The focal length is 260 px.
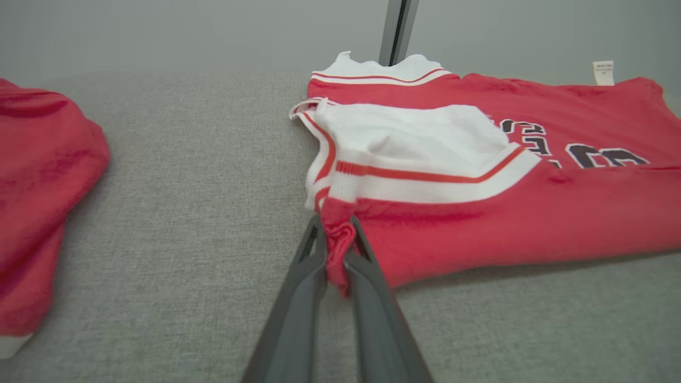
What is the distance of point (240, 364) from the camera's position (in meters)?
0.100

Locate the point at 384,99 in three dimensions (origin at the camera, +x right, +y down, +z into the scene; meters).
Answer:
(0.038, -0.093, 0.235)

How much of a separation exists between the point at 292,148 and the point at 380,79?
0.135 meters

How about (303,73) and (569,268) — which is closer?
(569,268)

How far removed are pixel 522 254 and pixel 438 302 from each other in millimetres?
51

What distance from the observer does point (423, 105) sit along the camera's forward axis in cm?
22.8

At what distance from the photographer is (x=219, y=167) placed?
172 millimetres

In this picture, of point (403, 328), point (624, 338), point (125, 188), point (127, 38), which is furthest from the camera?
point (127, 38)

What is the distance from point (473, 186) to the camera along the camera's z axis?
5.72 inches

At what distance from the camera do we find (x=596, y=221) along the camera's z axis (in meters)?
0.141

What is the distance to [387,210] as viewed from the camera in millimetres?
127

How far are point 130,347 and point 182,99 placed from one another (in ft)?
0.697

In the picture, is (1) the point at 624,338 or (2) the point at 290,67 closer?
(1) the point at 624,338

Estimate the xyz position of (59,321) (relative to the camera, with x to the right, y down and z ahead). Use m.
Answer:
(-0.123, 0.052, 0.107)

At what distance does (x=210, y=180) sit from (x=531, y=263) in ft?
0.624

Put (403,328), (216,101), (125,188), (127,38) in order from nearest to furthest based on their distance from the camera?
1. (403,328)
2. (125,188)
3. (216,101)
4. (127,38)

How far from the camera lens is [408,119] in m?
0.188

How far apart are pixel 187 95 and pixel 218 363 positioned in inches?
9.30

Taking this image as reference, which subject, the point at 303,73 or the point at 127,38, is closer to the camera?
the point at 303,73

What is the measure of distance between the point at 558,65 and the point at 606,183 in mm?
766

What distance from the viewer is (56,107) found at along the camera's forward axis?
15.4 cm

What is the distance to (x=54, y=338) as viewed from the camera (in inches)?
4.03

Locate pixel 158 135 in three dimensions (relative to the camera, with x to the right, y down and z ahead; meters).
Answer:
(-0.137, -0.051, 0.193)
